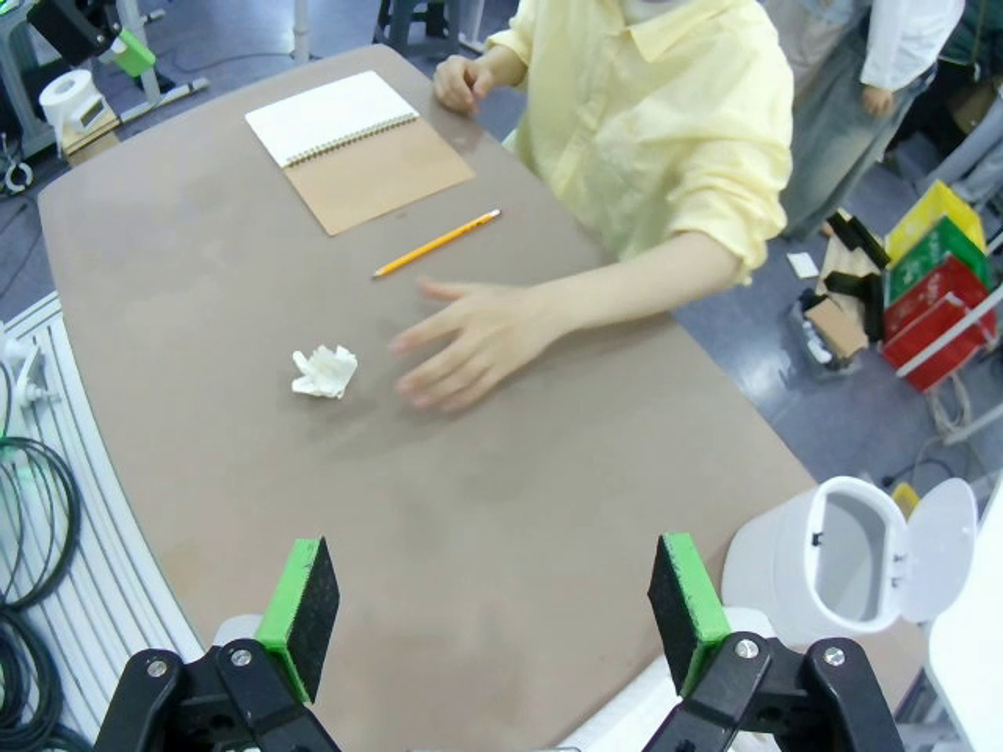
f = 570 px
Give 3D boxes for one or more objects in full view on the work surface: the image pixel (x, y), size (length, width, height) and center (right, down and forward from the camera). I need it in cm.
- white trash bin: [840, 556]; [13.6, 13.5, 22.6]; [29.2, 15.8, 41.0] cm
- crumpled white paper: [326, 373]; [5.8, 4.0, 3.0]; [-16.7, -0.2, 51.8] cm

